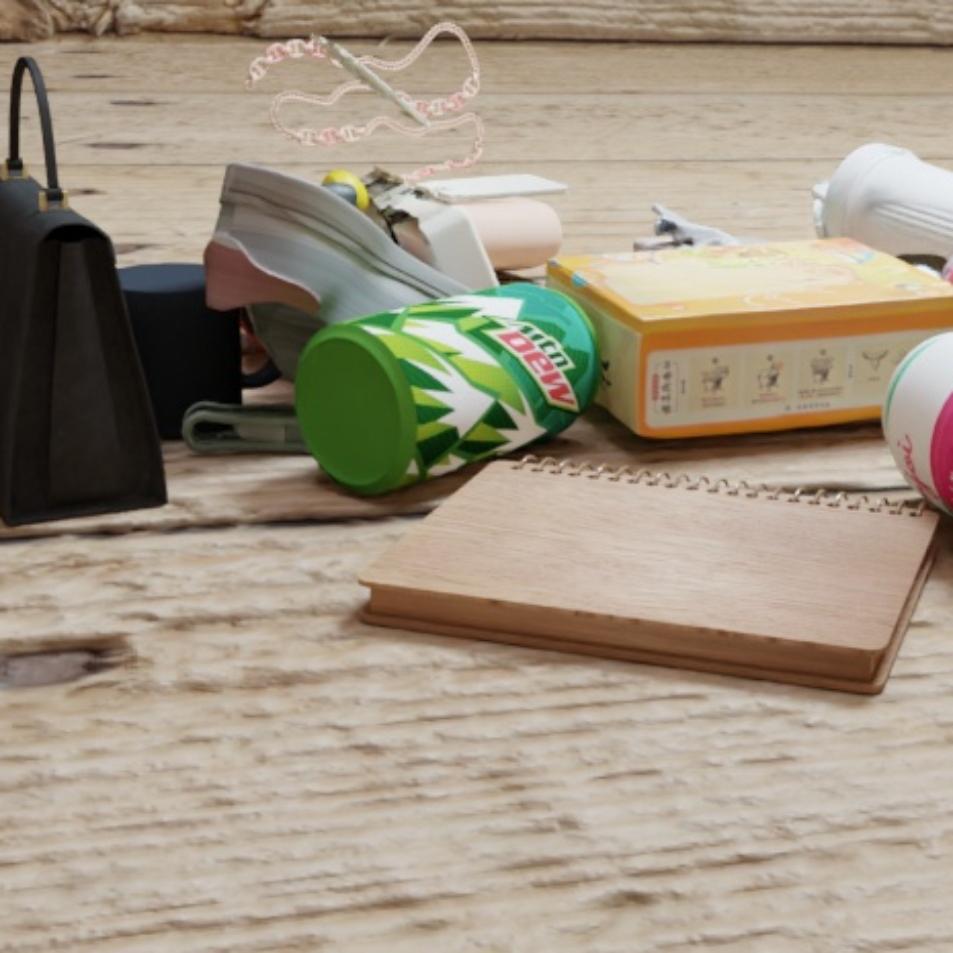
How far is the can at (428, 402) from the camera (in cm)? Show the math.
Edges: (298, 423), (596, 350)
Actual size: about 15.2 cm
Size in pixels = sqrt((596 - 298)^2 + (423 - 350)^2) = 307 px
Focal length: about 1880 px
Distance from the camera = focal length * actual size / size in pixels = 1880 * 15.2 / 307 = 93.1 cm
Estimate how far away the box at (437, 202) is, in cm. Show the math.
Edges: (322, 35), (517, 279)
Actual size: about 19.0 cm
Size in pixels = sqrt((517 - 322)^2 + (279 - 35)^2) = 312 px
Distance from the camera = focal length * actual size / size in pixels = 1880 * 19.0 / 312 = 114.5 cm
